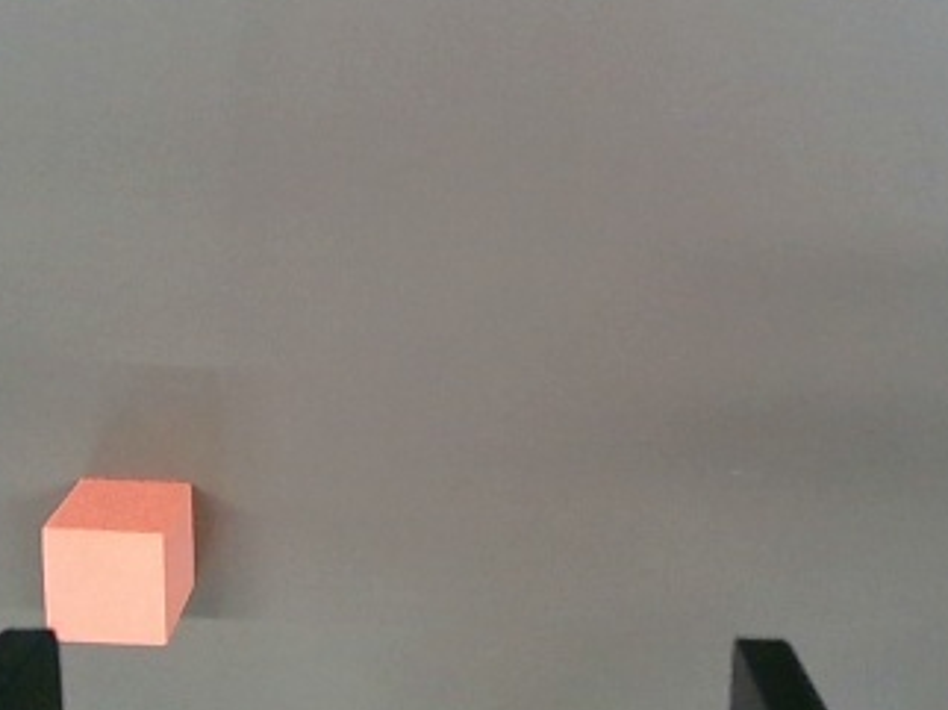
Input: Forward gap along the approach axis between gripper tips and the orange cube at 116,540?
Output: 38.9 centimetres
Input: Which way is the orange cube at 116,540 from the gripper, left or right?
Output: left
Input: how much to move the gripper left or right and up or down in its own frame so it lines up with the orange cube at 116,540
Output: 16.7 centimetres to the left / 13.3 centimetres down
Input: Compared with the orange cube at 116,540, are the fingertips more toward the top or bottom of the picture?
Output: bottom
